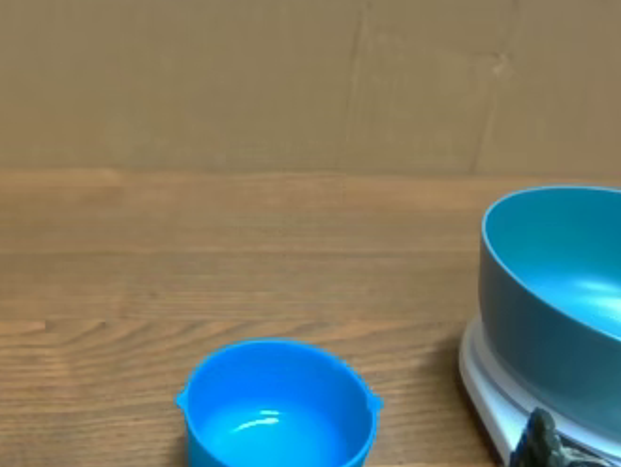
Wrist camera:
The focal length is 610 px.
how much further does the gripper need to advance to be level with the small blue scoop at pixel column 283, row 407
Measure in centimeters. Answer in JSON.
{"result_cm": 17.9}
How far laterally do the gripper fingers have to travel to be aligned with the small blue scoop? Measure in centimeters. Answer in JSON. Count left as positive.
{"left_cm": -2.9}
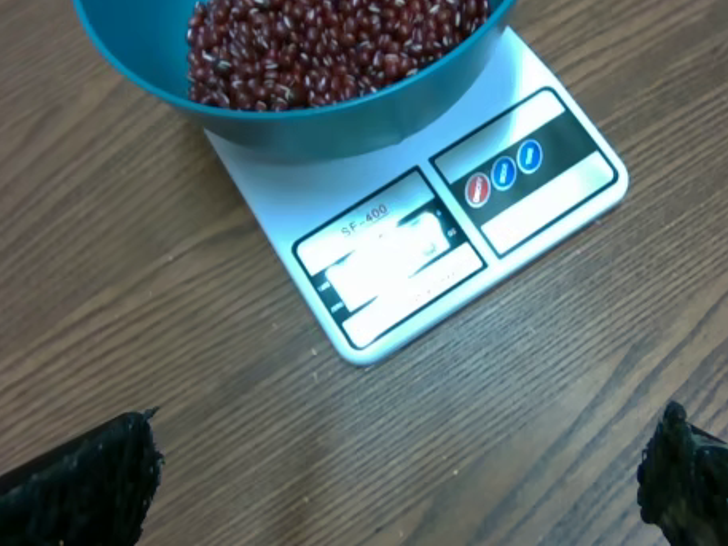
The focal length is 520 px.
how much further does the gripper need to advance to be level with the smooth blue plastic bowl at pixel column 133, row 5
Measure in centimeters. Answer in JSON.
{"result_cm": 15.6}
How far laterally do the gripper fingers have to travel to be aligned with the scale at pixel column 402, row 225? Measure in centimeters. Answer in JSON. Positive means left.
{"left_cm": 0.3}
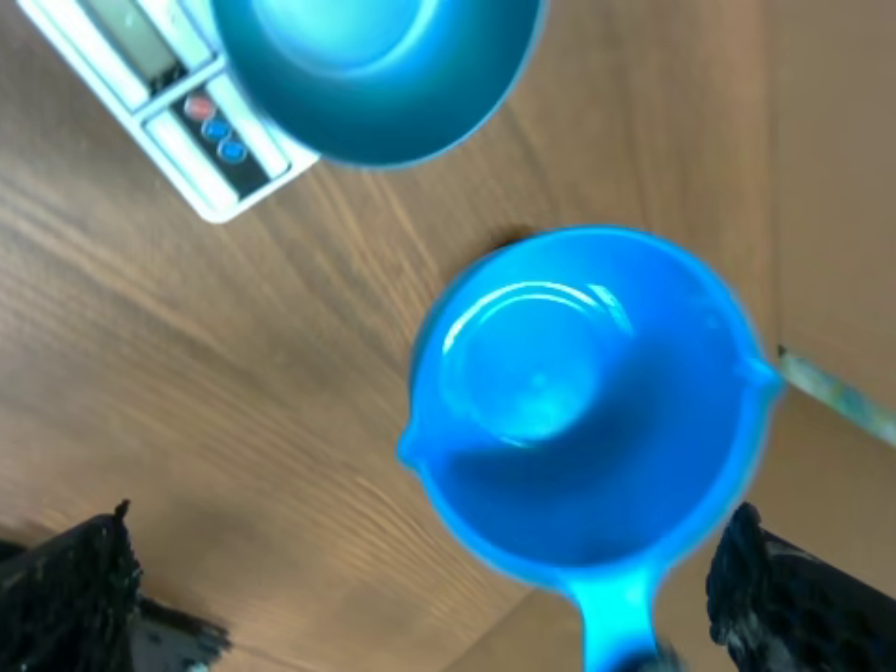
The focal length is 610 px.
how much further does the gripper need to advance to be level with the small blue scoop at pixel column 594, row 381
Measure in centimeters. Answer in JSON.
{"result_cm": 8.0}
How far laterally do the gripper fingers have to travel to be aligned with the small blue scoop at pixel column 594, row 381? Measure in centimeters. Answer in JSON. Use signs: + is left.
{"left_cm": -4.7}
